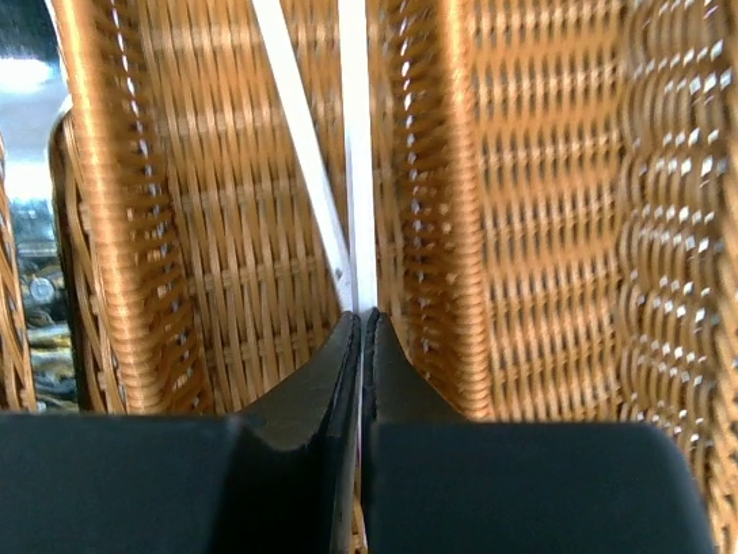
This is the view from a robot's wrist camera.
camera range gap the point at 616,164 over the white chopstick @ 352,137: 4 centimetres
greater camera distance (the point at 42,379, the point at 688,333): The point at 688,333
sensor-to-point at 733,133 distance: 16 centimetres
